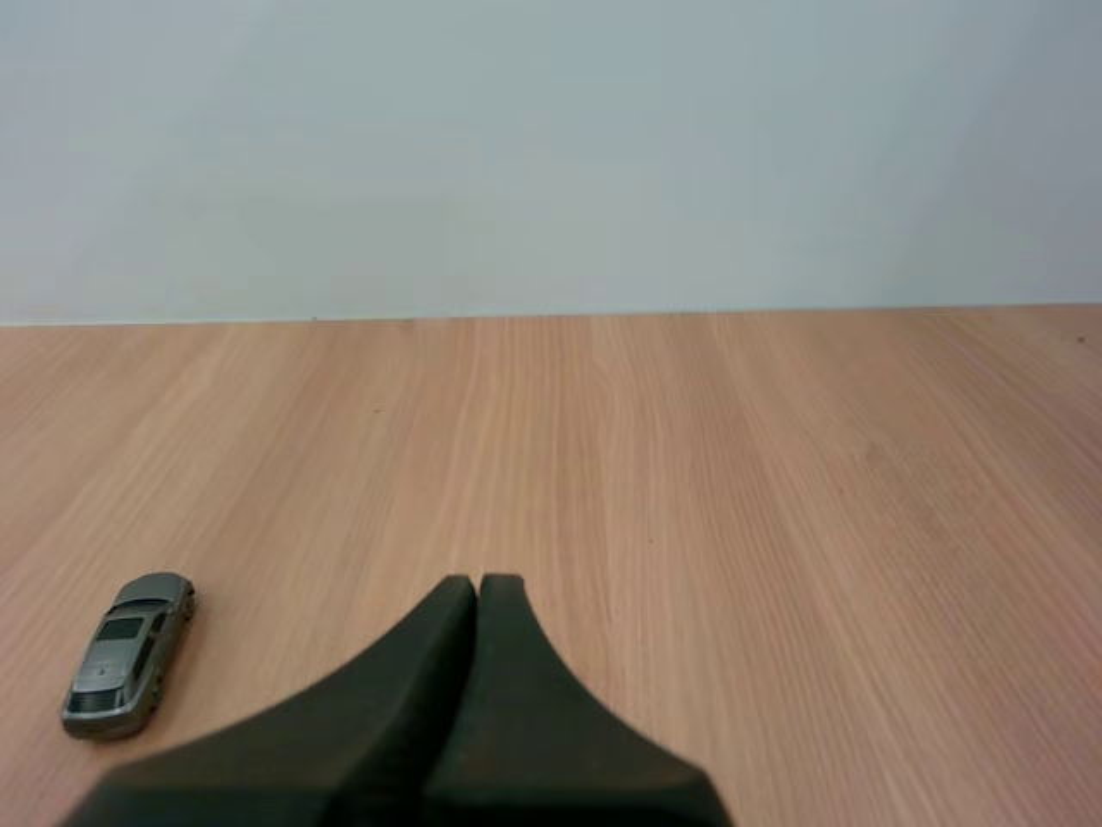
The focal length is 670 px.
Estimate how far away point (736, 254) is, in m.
0.462
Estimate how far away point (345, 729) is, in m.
0.061
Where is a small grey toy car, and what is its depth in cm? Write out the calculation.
Location: (112, 698)
Edges: (96, 738), (167, 572)
Size in the image = sqrt((167 - 96)^2 + (738 - 572)^2) = 181 px
Physical size ≈ 6.5 cm
Depth = focal length * physical size / size in the image = 670 * 6.5 / 181 = 24.1 cm
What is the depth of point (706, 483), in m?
0.331
